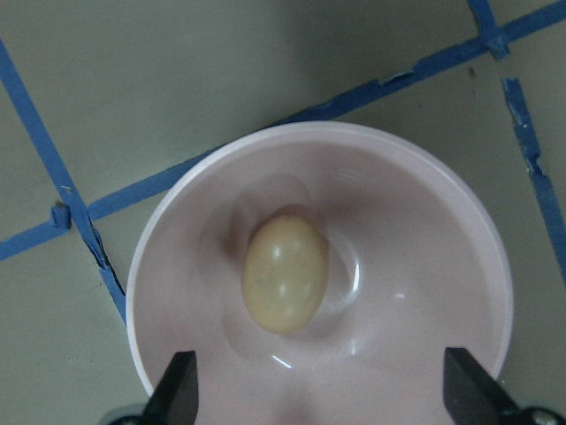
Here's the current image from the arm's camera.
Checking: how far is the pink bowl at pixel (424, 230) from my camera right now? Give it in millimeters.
199 millimeters
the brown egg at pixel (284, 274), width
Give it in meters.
0.041 meters
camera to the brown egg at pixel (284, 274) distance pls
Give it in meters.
0.192 meters
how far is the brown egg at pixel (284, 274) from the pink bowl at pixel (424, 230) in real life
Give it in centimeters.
7.2 centimeters
